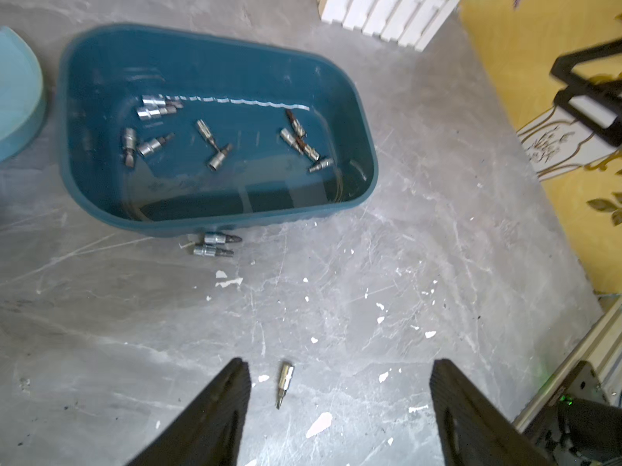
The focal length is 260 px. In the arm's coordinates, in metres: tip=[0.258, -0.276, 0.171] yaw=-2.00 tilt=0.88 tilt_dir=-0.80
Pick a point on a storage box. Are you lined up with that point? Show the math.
Storage box: at (219, 60)
Spot straight below the gripper: (264, 343)
Error right in the picture ≈ -0.072 m
Error up in the picture ≈ 0.243 m
Picture right, in the arm's axes = (cos(yaw), sin(yaw)) = (cos(-2.00), sin(-2.00)) = (-0.416, -0.909)
Picture up, in the arm's axes = (-sin(yaw), cos(yaw)) = (0.909, -0.416)
Move = error right * picture right + error up * picture up = -0.072 * (-0.416, -0.909) + 0.243 * (0.909, -0.416) = (0.251, -0.036) m
Goal = tip + move = (0.258, -0.276) + (0.251, -0.036) = (0.509, -0.312) m
Length of the move = sqrt(0.251^2 + (-0.036)^2) = 0.254 m
Lined up (within 0.02 m)? 0.254 >= 0.02, so no
